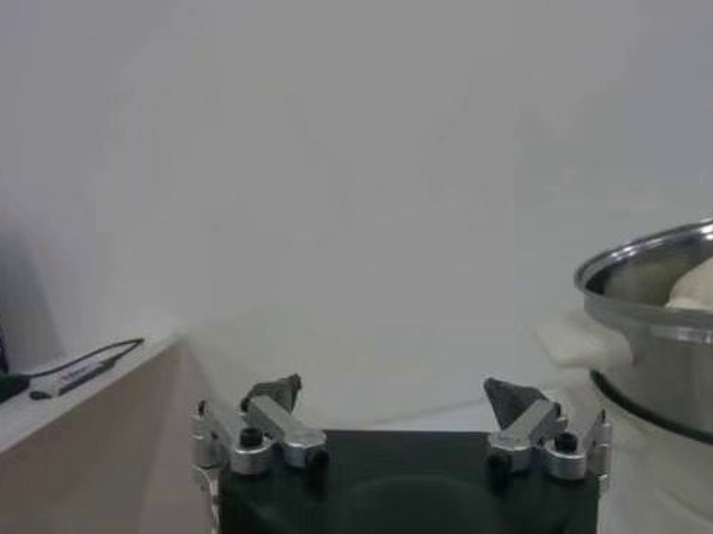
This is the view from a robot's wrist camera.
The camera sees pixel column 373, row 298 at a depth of 68.8 cm.
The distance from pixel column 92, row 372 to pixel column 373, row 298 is 35.9 cm.
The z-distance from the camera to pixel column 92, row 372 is 54.1 cm.
